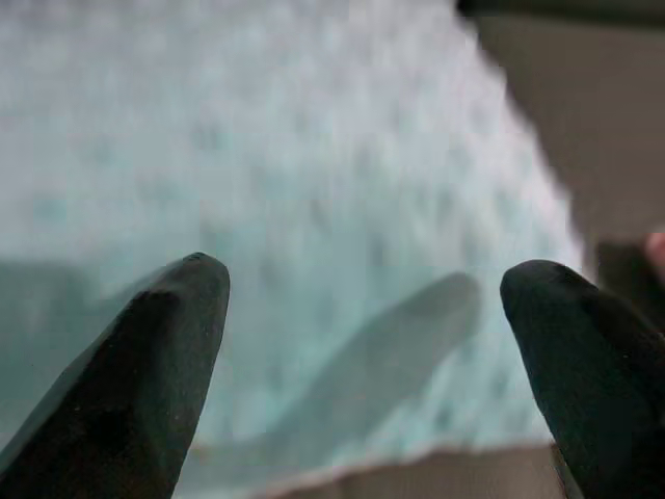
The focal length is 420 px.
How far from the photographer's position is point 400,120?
0.13m

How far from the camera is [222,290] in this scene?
9.9cm

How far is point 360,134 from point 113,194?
0.227 feet

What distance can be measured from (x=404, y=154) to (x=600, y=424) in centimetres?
8.3

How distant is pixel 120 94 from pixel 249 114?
0.04m

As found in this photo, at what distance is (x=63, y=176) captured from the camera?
10.6 cm

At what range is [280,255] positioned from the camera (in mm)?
113

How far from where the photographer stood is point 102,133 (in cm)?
11.0

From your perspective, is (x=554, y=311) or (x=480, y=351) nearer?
(x=554, y=311)

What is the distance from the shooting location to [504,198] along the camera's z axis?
13.1 cm

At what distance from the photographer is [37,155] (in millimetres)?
106

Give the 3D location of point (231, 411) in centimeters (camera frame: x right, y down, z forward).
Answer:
(-2.9, 4.3, 11.3)

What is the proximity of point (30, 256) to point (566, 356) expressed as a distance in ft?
0.39

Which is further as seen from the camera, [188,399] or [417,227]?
[417,227]

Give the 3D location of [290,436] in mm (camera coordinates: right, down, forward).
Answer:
(-13, 52, 117)

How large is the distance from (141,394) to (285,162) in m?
0.07

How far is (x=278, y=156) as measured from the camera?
4.63 inches

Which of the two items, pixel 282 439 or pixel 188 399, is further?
pixel 282 439

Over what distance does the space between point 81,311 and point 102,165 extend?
3.7 centimetres

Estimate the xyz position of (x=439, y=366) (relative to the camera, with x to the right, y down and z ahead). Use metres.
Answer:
(0.030, 0.034, 0.124)

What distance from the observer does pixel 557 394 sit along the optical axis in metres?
0.08
